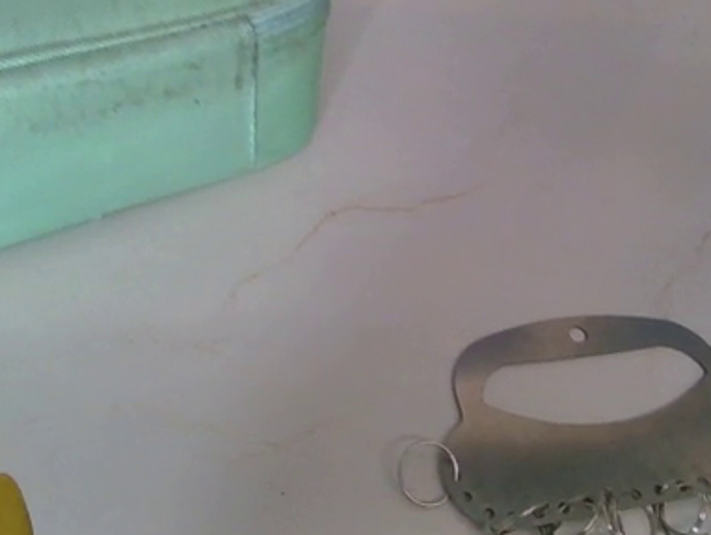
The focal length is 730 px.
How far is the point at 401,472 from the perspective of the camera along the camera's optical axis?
0.269 m

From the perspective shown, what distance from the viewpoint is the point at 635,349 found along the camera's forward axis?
1.027 feet

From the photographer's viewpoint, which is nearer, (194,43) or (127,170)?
(194,43)

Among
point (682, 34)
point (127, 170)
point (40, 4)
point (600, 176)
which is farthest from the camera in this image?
point (682, 34)

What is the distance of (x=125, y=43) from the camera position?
10.19 inches

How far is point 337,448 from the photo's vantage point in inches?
10.70

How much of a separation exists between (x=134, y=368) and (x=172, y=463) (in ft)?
0.133

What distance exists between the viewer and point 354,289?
0.312 m

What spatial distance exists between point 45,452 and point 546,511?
0.178 meters

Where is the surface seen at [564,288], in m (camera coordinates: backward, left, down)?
(-0.327, -0.095, 0.009)

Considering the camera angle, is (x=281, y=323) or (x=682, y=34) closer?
(x=281, y=323)

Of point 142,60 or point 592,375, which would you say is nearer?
point 142,60

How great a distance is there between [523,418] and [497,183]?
0.123 metres

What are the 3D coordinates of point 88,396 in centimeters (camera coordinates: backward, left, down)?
(-27.1, 9.7, 4.6)

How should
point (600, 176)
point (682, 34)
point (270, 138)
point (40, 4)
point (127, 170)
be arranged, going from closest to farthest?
point (40, 4), point (127, 170), point (270, 138), point (600, 176), point (682, 34)

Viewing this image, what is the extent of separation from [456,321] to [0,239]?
7.32 inches

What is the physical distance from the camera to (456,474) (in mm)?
271

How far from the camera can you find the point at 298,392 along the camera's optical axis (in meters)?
0.282

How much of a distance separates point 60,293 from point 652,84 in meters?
0.341

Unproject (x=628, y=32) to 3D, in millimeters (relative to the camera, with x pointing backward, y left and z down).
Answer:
(-450, -173, -149)

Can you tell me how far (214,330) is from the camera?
292 millimetres

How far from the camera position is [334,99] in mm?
378

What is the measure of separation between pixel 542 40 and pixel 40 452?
1.136 feet
